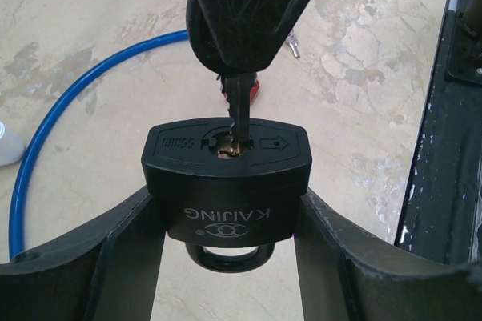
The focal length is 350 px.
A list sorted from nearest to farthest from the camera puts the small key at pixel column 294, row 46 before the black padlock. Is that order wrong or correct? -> Wrong
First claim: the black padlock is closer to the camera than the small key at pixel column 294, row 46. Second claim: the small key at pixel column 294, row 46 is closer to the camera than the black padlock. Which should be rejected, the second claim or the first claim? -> The second claim
